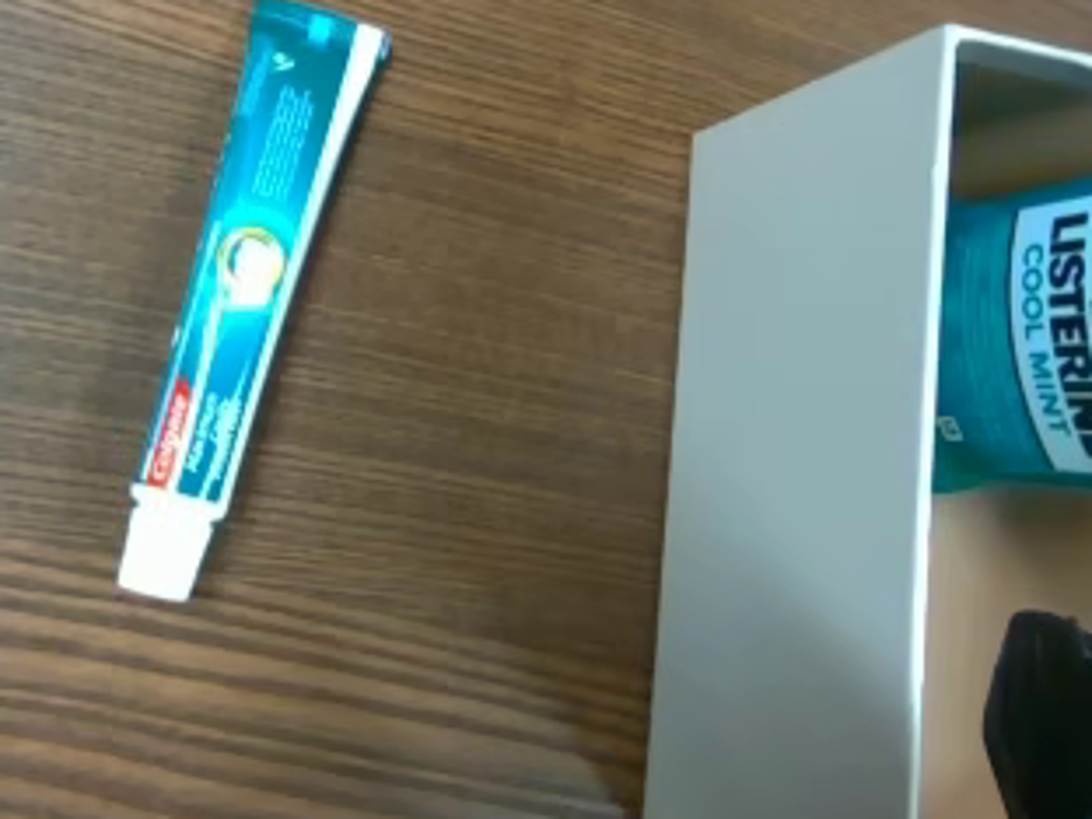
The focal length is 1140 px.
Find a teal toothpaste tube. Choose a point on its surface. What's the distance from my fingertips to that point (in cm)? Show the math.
Where the fingertips would meet: pixel (439, 668), depth ≈ 9.5 cm
Teal toothpaste tube: pixel (313, 50), depth ≈ 27.7 cm
Ahead = object depth - fingertip depth = 27.7 - 9.5 = 18.2 cm
Right of the fingertips ≈ -3.3 cm
Down from the fingertips ≈ -8.6 cm
Straight-line distance = sqrt(ahead^2 + right^2 + down^2) = sqrt(18.2^2 + (-3.3)^2 + (-8.6)^2) = 20.4 cm
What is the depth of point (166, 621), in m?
0.260
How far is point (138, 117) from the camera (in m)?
0.271
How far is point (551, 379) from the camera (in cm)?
29.4
